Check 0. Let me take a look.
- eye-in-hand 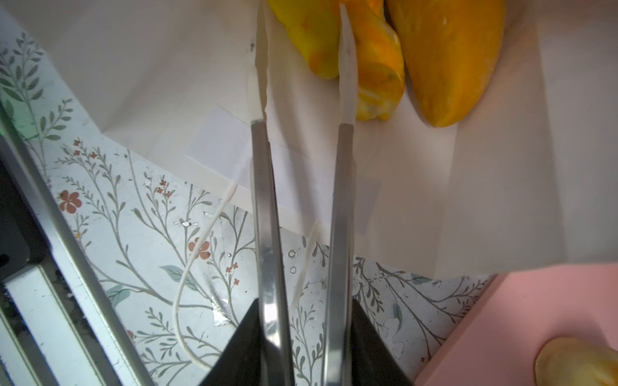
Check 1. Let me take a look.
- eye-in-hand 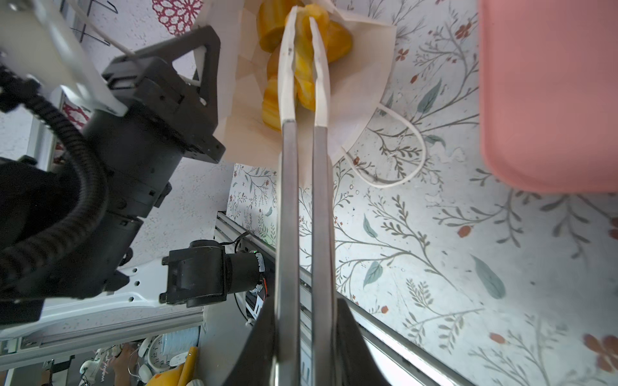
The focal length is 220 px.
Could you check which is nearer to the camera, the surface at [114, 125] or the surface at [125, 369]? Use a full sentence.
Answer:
For the surface at [114, 125] versus the surface at [125, 369], closer to the camera is the surface at [114, 125].
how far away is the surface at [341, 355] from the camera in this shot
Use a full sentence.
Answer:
Measured from the camera, the surface at [341, 355] is 6.1 cm away.
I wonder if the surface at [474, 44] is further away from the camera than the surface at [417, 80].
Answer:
No
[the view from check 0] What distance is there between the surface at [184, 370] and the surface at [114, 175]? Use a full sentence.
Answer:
The distance from the surface at [184, 370] to the surface at [114, 175] is 14.1 cm.
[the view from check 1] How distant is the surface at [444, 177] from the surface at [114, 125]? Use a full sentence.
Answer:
From the surface at [114, 125] to the surface at [444, 177] it is 24.9 cm.
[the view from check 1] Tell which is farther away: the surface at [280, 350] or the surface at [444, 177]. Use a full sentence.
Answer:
Checking the surface at [280, 350] against the surface at [444, 177], the farther from the camera turns out to be the surface at [444, 177].
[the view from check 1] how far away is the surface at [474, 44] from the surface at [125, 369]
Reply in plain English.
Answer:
Straight-line distance, the surface at [125, 369] to the surface at [474, 44]: 98.0 cm.
